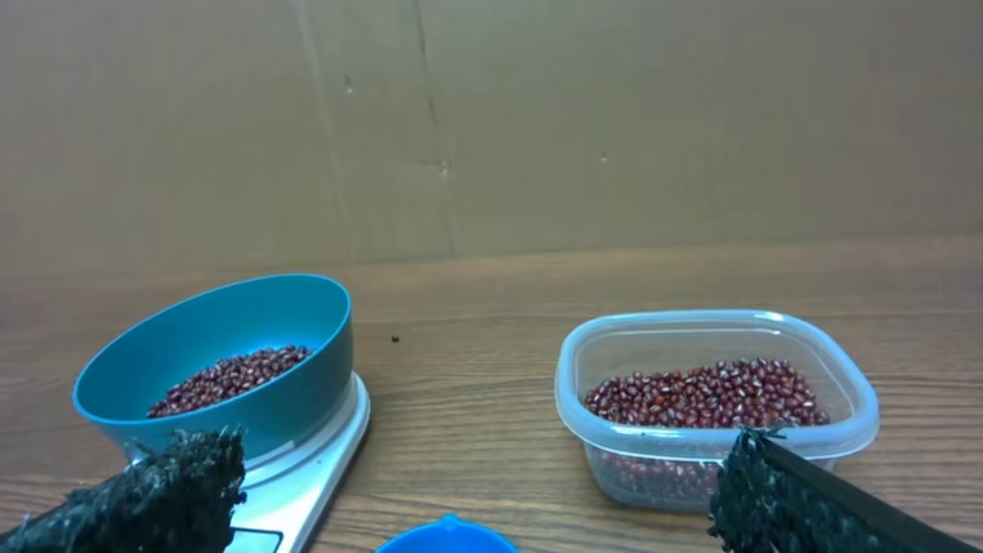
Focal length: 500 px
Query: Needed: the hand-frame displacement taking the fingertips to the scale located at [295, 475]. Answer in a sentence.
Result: Relative to the gripper's fingertips, the scale is positioned 4.8 inches left, 6.9 inches down and 6.3 inches forward.
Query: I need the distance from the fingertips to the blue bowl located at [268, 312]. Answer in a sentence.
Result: The distance from the fingertips to the blue bowl located at [268, 312] is 14.0 inches.
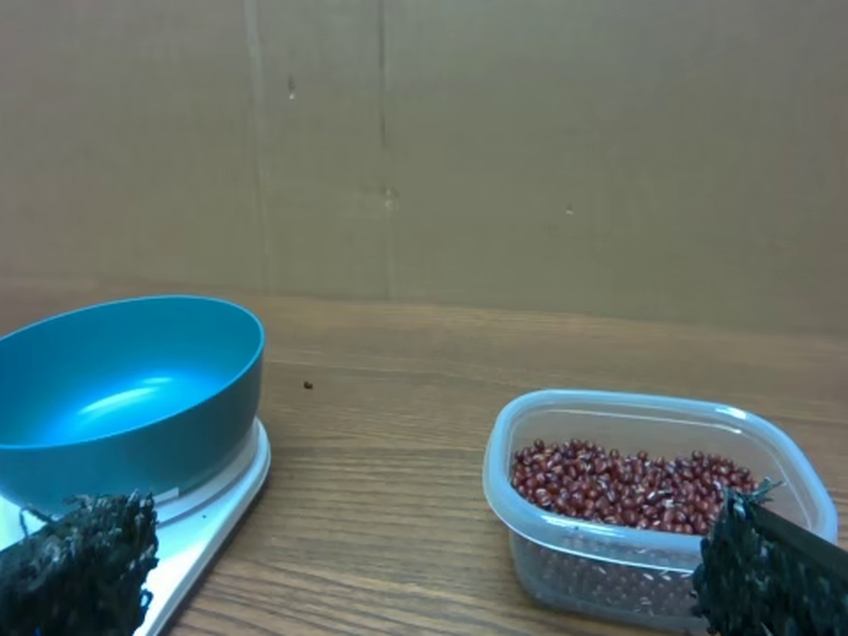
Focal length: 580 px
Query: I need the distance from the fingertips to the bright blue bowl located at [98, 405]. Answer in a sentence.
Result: The distance from the fingertips to the bright blue bowl located at [98, 405] is 14.3 inches.
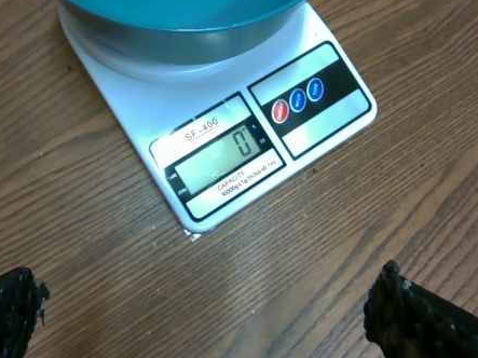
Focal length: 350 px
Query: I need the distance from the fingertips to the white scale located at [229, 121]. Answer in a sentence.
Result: The distance from the fingertips to the white scale is 5.4 inches.
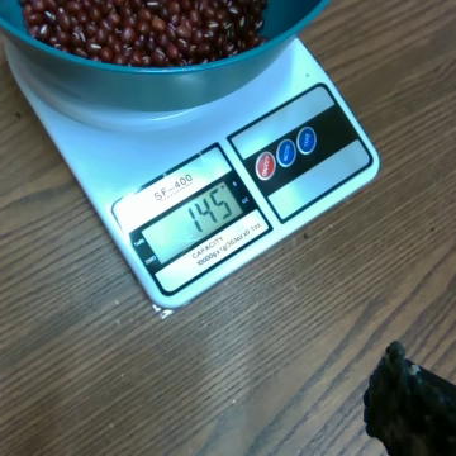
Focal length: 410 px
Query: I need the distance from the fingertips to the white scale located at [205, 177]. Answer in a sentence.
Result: The distance from the fingertips to the white scale is 5.5 inches.
